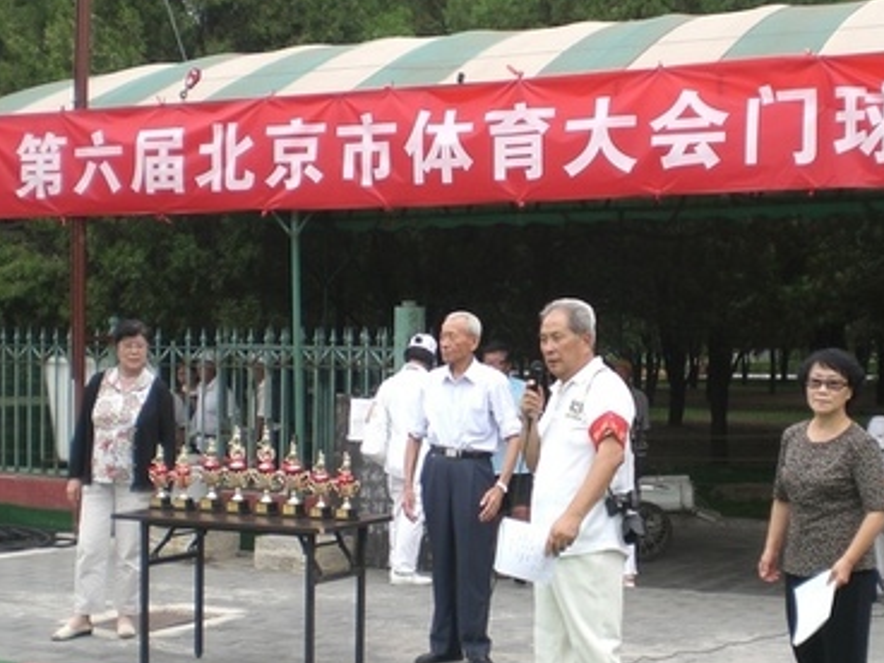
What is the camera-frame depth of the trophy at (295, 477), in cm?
730.2
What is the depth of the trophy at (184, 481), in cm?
762.8
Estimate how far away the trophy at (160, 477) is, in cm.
751.9
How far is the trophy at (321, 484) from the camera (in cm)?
721.4
